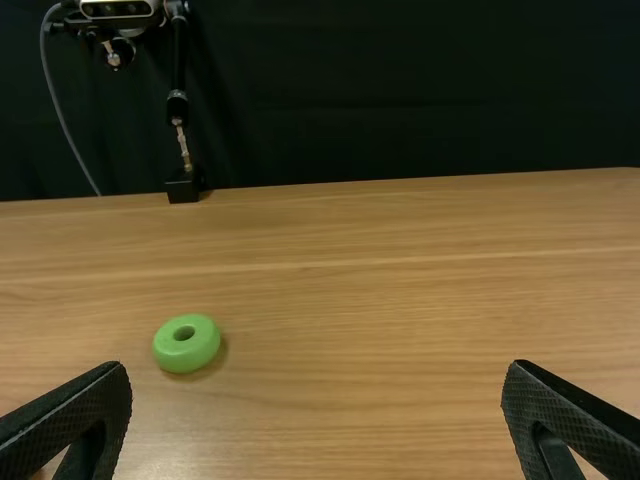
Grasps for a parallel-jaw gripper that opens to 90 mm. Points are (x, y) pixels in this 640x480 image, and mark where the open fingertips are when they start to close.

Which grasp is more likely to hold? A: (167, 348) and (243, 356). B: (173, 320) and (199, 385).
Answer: B

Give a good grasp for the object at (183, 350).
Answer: [[142, 366], [232, 332]]

